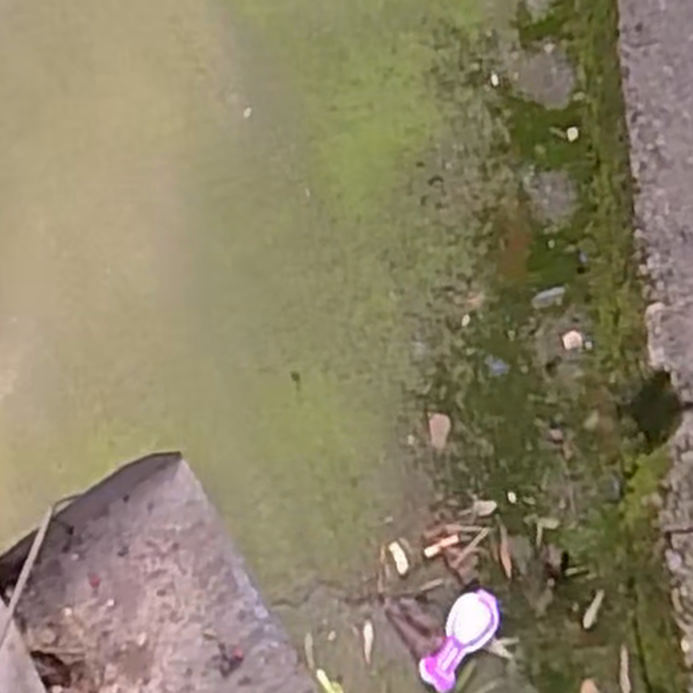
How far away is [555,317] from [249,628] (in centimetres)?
52.5

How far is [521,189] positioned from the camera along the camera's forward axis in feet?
4.370

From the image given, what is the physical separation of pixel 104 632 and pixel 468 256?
640mm

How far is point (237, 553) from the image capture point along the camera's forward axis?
43.52 inches

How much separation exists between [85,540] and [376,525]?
330 mm

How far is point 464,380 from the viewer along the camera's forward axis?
120.9 cm

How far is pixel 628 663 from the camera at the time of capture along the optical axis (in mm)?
1048

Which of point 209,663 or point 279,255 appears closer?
point 209,663

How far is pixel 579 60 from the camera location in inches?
54.90

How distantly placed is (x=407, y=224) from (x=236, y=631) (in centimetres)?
56.6

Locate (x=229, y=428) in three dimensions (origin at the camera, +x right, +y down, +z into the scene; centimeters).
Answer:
(-14.4, 10.0, 120.8)

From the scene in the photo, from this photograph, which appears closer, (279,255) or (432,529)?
(432,529)

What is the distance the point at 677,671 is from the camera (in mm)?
914

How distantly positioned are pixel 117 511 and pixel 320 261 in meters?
0.415

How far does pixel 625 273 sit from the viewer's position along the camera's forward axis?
1.111 metres

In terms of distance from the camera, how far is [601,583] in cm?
108.4

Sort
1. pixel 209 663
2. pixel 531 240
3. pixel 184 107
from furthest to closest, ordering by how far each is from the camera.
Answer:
pixel 184 107
pixel 531 240
pixel 209 663

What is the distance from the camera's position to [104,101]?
145.0 centimetres

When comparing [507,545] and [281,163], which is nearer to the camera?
[507,545]

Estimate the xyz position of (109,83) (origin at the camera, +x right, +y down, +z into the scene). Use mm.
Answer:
(-369, -410, 1468)

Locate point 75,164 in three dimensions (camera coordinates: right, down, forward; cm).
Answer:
(-40.1, -26.9, 140.0)

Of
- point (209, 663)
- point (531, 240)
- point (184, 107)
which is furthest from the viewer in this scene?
point (184, 107)

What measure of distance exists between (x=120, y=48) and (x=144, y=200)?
1.021 ft
